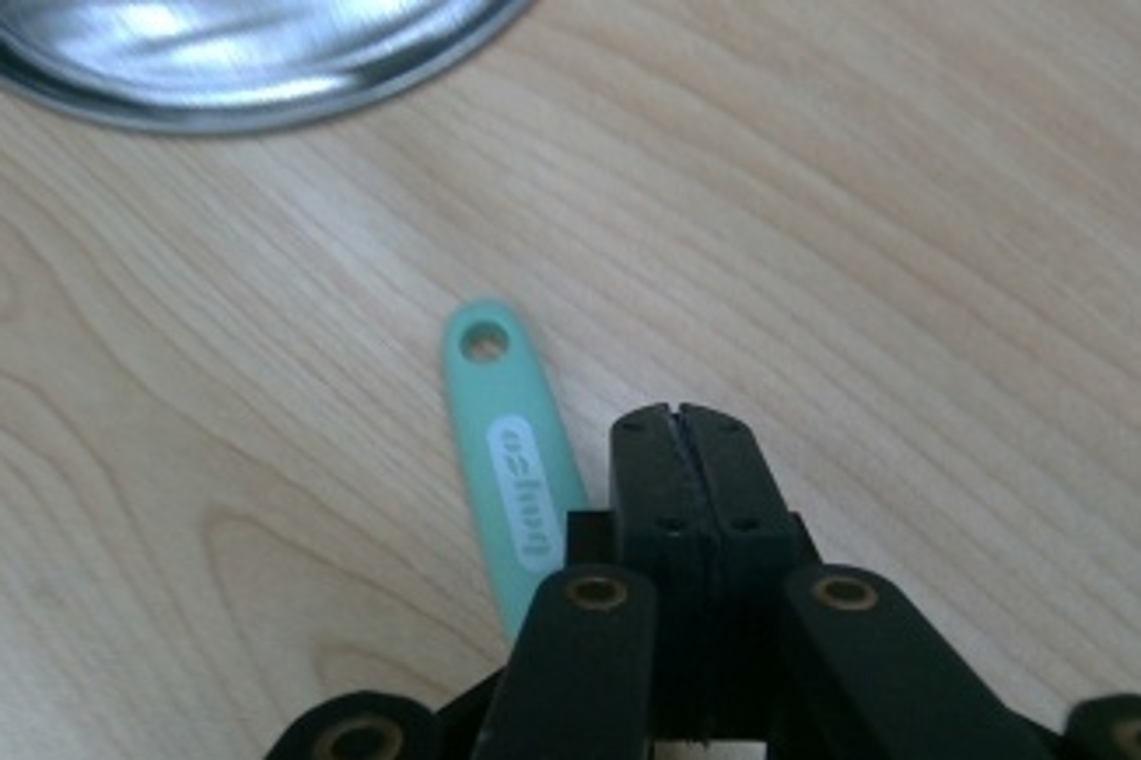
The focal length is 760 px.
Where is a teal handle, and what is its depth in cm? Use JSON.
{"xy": [516, 457], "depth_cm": 11.9}
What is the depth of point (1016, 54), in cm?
15.4
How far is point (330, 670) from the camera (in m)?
0.116
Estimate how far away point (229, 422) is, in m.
0.127
